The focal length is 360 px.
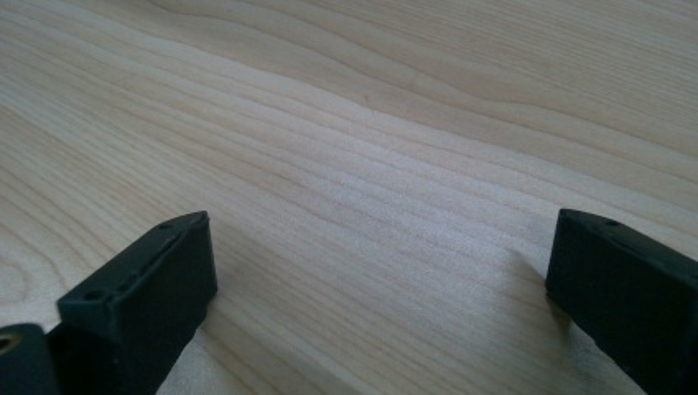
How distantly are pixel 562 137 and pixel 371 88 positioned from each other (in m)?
0.068

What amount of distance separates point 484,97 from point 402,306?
0.265 ft

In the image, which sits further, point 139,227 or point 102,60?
point 102,60

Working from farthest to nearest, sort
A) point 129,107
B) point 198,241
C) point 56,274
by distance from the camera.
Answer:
point 129,107 > point 56,274 > point 198,241

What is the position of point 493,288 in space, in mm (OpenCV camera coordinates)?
(40, 25, 97)

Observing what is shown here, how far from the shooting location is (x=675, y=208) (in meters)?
0.108

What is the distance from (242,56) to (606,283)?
5.29 inches

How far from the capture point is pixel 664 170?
0.114 meters

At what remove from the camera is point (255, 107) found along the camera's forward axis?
126 mm

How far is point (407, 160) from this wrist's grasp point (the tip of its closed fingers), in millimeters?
23

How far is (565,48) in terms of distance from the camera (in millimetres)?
140

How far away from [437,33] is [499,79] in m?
0.032

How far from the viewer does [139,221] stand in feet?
0.348

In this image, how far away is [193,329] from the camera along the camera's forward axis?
7.5 centimetres

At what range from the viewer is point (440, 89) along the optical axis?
0.425ft

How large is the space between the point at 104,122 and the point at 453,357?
13.4cm

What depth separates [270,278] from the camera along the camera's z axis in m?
0.098

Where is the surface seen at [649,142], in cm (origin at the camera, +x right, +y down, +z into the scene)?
(10.2, -1.9, 11.9)

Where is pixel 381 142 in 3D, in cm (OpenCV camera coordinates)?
(1.1, -1.9, 11.9)

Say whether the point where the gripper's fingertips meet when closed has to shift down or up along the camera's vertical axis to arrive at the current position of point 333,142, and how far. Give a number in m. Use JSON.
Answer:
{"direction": "up", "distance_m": 0.027}

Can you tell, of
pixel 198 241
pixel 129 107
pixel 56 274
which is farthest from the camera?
pixel 129 107

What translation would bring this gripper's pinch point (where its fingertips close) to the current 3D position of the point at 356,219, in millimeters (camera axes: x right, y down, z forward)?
(-6, -2, -6)

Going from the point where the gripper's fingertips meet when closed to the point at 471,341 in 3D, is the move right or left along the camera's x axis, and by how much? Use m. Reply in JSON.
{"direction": "right", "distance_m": 0.023}

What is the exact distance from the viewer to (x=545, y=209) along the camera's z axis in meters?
0.108

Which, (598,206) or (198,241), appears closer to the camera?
(198,241)

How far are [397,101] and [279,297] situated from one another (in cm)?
7.8

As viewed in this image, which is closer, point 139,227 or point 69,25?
point 139,227
